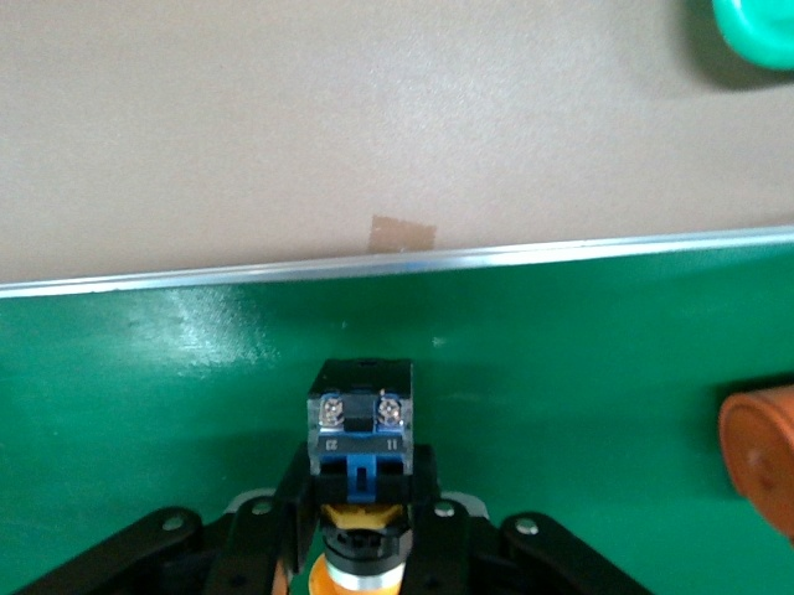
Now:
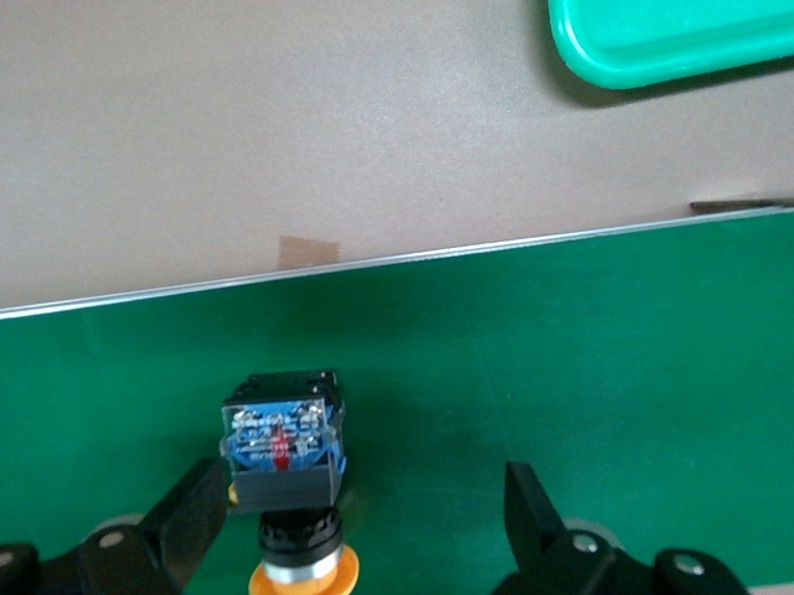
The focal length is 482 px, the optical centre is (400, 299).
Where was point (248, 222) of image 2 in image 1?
[340, 198]
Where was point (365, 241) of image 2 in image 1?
[465, 225]
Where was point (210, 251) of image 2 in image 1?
[296, 226]
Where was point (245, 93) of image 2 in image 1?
[347, 56]
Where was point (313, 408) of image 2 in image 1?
moved
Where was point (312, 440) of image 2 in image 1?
moved
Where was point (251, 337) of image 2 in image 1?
[363, 327]
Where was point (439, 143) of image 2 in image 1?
[557, 122]
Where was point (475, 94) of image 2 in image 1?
[603, 70]
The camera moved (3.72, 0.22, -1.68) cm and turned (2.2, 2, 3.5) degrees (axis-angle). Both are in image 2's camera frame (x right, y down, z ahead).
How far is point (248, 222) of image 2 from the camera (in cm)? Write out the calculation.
Match in image 1: (340, 198)
Lens distortion: small
Without the rotation = (340, 198) rotated by (-2.2, -2, -3.5) degrees = (318, 221)
Parallax in x = 318 - 248 = 70 px
Pixels from centre = 318 - 400 = -82 px
Depth = (focal length * move right - pixels from centre * move ahead) / parallax = (482 * 3.72 - (-82) * (-1.68)) / 70 = (1793.04 - 137.76) / 70 = 1655.28 / 70 = 23.6 cm
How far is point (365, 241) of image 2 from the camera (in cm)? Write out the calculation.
Match in image 1: (465, 225)
Lens distortion: small
Without the rotation = (465, 225) rotated by (-2.2, -2, -3.5) degrees = (444, 241)
Parallax in x = 444 - 365 = 79 px
Pixels from centre = 444 - 400 = 44 px
Depth = (focal length * move right - pixels from centre * move ahead) / parallax = (482 * 3.72 - 44 * (-1.68)) / 79 = (1793.04 - (-73.92)) / 79 = 1866.96 / 79 = 23.6 cm
